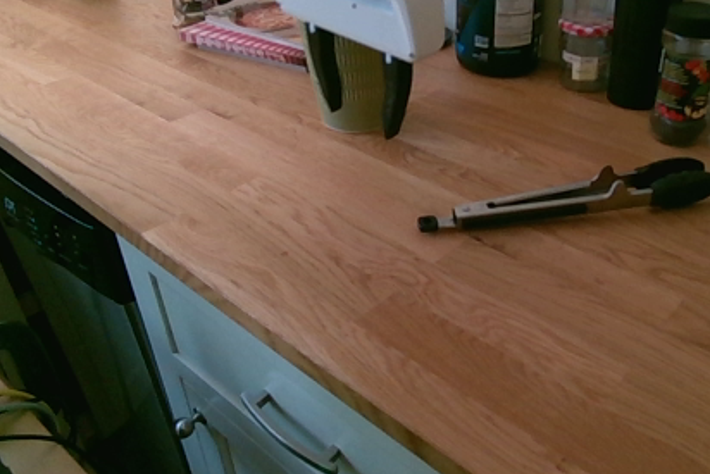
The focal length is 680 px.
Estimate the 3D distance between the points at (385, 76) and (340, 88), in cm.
9.9
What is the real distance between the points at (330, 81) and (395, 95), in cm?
9.8
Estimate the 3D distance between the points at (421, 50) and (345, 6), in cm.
9.5
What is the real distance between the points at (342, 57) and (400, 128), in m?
0.101
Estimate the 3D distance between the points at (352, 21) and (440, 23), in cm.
9.0
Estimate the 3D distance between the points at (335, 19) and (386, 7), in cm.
8.1
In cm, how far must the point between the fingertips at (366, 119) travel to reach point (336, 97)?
4.3
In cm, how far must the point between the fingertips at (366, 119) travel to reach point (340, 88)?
4.6
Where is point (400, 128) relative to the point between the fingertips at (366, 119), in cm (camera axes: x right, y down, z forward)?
3.8, 1.1, -2.8
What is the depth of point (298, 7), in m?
0.671
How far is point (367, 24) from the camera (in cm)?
60.2
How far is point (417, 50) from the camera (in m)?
0.572
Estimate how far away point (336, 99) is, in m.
0.710
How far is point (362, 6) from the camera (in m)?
0.597
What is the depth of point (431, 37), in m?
0.575
